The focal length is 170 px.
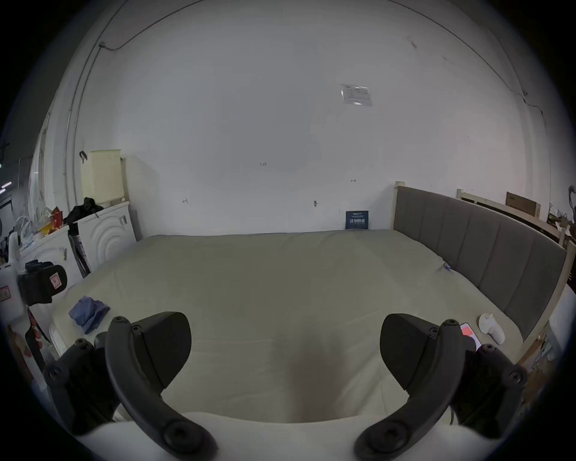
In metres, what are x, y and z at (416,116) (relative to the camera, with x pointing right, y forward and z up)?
(1.014, 0.885, 0.906)

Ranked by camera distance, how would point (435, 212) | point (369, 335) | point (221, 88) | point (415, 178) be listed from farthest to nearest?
point (415, 178) > point (221, 88) > point (435, 212) > point (369, 335)

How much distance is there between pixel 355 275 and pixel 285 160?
0.819 metres

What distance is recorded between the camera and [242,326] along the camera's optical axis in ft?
1.343

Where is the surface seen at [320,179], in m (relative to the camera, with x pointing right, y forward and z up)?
(0.217, 1.087, 0.343)

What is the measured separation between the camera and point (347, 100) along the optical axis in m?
0.897

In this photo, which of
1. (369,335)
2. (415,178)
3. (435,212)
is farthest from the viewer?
(415,178)

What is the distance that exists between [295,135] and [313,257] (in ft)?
2.562

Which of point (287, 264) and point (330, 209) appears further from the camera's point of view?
point (330, 209)

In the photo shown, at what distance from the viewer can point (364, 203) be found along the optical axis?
3.713 feet

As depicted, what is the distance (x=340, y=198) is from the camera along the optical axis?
3.695ft

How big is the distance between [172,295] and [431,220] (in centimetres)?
120.0

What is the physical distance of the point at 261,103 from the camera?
0.916 metres

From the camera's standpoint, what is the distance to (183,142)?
0.994 metres

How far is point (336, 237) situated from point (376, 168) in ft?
1.917

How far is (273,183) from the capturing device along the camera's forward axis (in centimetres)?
110.2

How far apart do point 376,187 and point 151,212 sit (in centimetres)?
183.3

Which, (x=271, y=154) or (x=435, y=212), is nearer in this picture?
(x=435, y=212)

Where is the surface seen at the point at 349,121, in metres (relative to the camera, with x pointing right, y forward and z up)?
(0.412, 0.950, 0.739)

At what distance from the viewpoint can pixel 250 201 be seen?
1140 millimetres

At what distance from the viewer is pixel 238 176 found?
1.085m

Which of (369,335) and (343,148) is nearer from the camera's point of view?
(369,335)

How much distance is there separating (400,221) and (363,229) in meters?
0.272
